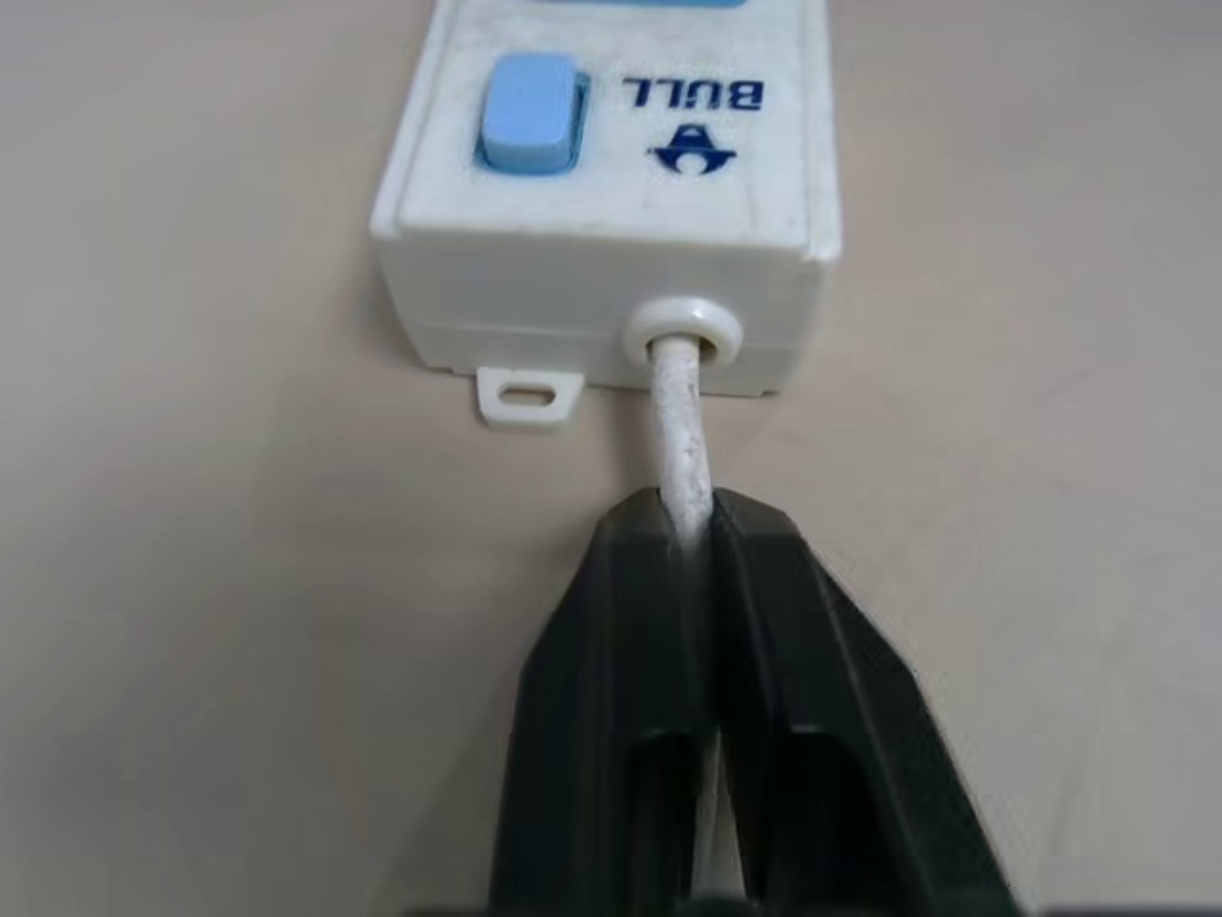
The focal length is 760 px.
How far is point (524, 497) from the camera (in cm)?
11.1
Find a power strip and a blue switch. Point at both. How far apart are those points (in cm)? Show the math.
Power strip: at (608, 182), depth ≈ 9.6 cm
Blue switch: at (537, 96), depth ≈ 9.7 cm
Difference across the image ≈ 1.5 cm
Depth difference = 9.7 − 9.6 = 0.1 cm
Total distance = √(difference across the image² + depth difference²) = √(1.5² + 0.1²) = 1.5 cm
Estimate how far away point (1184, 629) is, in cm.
10.0
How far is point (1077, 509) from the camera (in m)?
0.11
